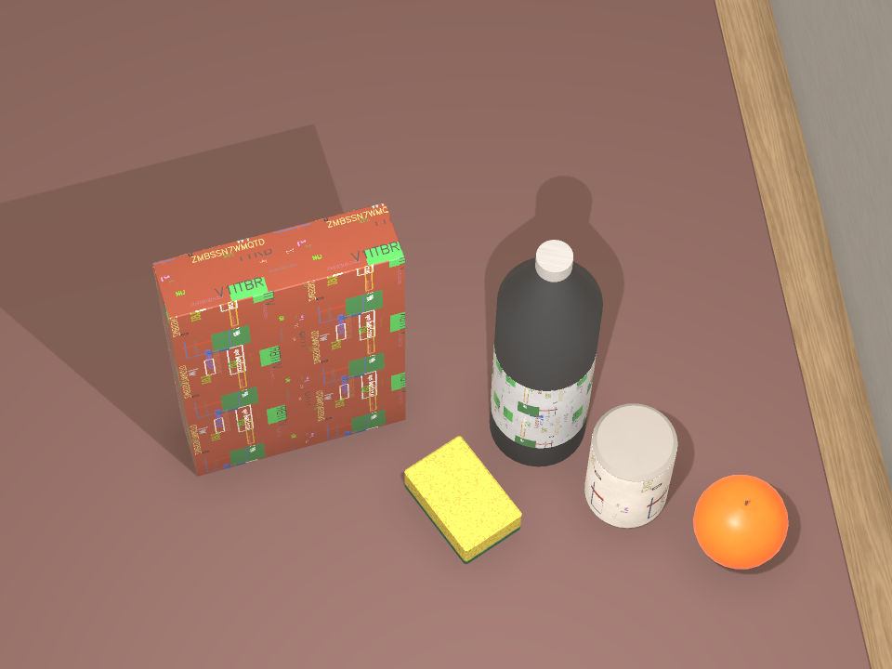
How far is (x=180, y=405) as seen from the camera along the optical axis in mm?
2188

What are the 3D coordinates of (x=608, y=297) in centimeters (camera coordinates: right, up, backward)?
(15.2, 3.4, -232.7)

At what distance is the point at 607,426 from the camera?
7.034 feet

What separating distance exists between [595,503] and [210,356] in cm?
38.6

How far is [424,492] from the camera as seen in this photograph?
2197 mm

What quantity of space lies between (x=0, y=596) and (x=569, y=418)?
523mm

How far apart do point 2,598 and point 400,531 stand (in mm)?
355

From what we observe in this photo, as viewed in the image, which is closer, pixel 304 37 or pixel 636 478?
pixel 636 478

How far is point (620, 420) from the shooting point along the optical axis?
7.042ft

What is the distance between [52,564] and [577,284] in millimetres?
545

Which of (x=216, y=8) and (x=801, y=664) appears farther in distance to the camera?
(x=216, y=8)

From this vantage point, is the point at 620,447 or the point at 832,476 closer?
the point at 620,447

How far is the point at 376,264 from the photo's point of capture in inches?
78.46

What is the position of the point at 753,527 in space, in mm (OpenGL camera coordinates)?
(265, -166, -2143)

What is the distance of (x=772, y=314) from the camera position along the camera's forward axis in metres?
2.321

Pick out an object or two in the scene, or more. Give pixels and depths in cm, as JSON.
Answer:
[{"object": "sponge", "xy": [463, 499], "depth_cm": 219.5}, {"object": "bottle", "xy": [544, 357], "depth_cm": 205.3}]

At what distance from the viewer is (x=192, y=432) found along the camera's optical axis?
215.6 cm

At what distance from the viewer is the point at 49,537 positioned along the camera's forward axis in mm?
2209
